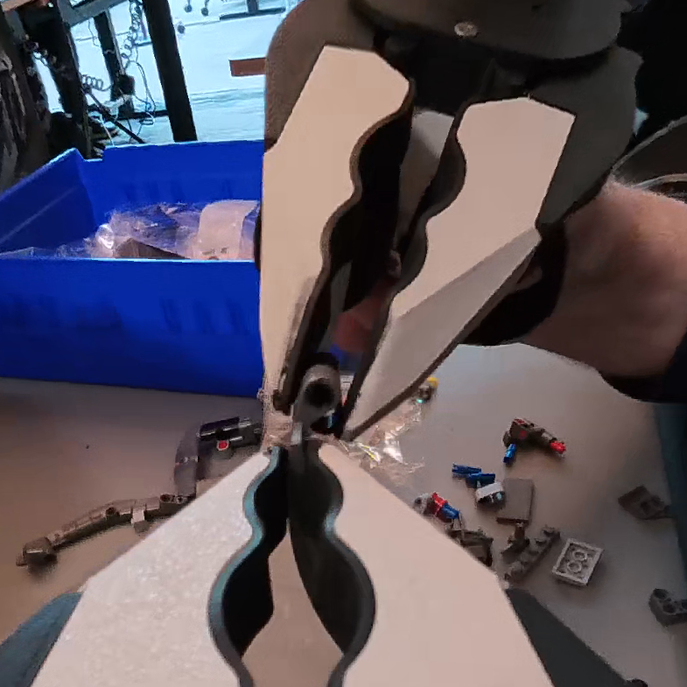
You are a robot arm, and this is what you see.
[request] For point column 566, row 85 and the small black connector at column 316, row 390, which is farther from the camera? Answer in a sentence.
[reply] Point column 566, row 85 is farther.
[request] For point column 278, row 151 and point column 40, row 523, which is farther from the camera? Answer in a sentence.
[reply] Point column 40, row 523 is farther.
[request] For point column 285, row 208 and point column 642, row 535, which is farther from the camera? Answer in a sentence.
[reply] Point column 642, row 535 is farther.
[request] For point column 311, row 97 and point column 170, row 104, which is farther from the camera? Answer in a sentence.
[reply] Point column 170, row 104 is farther.
